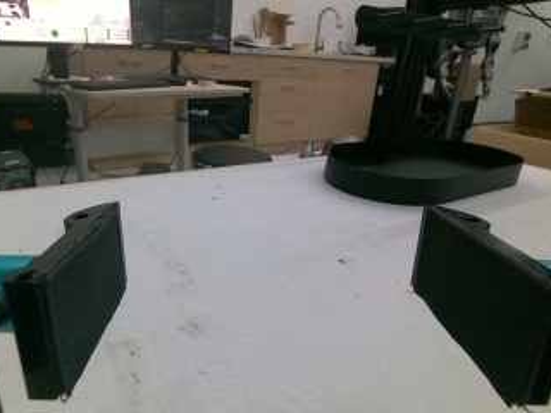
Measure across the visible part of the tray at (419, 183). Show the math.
Physical size ~ 25.3 cm
Edges: (324, 172), (519, 172)
Size in the image = 519 - 324 = 195 px
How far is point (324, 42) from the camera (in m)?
3.158
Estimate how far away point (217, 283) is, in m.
0.246
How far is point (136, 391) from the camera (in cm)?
16.3
